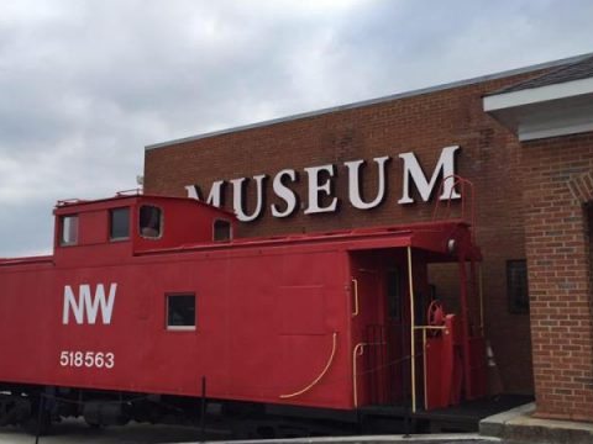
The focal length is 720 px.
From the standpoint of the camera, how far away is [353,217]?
1431 cm

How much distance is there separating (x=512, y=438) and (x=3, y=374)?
9.27 meters

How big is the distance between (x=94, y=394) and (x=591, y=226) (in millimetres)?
8317

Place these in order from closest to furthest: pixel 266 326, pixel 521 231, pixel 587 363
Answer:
pixel 587 363 < pixel 266 326 < pixel 521 231

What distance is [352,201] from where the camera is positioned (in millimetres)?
14215

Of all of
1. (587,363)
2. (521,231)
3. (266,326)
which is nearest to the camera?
(587,363)

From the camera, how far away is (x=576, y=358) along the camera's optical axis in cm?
797

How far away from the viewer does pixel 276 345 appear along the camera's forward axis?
31.9 ft

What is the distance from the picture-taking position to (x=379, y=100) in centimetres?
1425

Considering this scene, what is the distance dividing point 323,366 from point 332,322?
1.92 feet

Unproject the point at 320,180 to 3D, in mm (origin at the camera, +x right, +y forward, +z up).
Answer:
(493, 14852, 851)

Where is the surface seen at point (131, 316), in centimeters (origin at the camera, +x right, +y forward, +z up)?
(-259, 1123, -148)

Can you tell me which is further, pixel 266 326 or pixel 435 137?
pixel 435 137

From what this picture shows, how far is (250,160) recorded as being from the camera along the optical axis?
52.7ft

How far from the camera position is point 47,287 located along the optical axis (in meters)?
12.5

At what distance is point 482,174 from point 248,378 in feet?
18.7

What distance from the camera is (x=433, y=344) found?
930 cm

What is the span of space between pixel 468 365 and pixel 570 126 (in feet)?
11.6

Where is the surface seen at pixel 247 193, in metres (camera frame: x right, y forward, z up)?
(-1.08, 15.97, 0.64)

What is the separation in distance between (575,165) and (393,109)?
242 inches

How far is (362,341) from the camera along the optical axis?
9283 mm

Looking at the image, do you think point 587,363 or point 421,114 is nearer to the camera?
point 587,363
